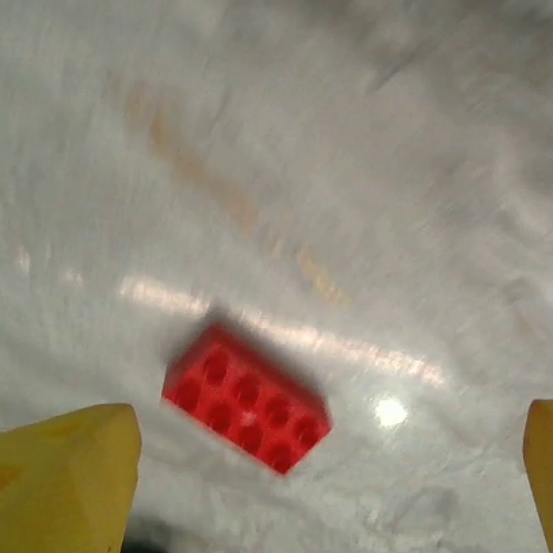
Please report the distance between the lens and the small red plastic brick at pixel (224,382). Give it in metres. 0.203m
How wide is the small red plastic brick at pixel (224,382), so I know how far to open the claw, in metres? 0.035m
What size is the small red plastic brick at pixel (224,382) along its longest edge, in metres? 0.064m
